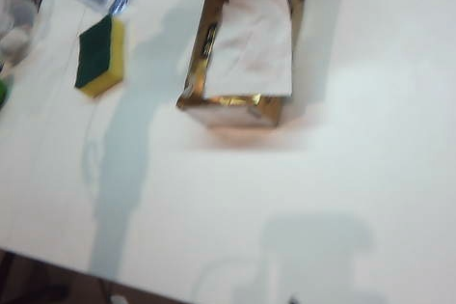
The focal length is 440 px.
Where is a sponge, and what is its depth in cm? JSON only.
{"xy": [101, 42], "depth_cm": 64.2}
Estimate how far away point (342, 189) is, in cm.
37.3
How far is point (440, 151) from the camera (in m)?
0.336
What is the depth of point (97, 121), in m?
0.633
